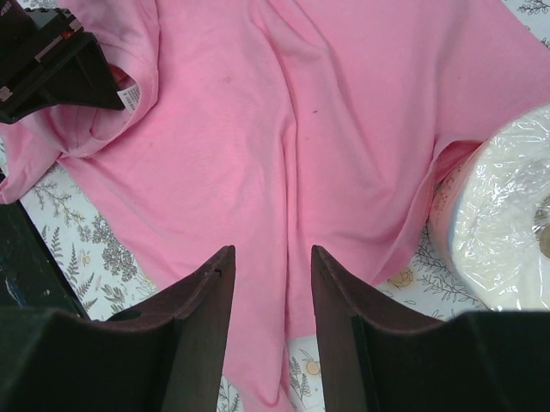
When the plastic-wrapped white roll at column 490, row 216 is moved to the small white label at column 131, row 94, is the motion up or down in the image?
Up
Tell me: right or left, which direction moves the gripper toward the small white label at column 131, row 94?
Left
Which sideways direction, as seen in the image, moves the gripper toward the plastic-wrapped white roll at column 490, row 216?
Right
Thinking about the plastic-wrapped white roll at column 490, row 216, would the small white label at column 131, row 94 need to go farther away from the camera or closer to the camera to end up in the same spot?
Closer
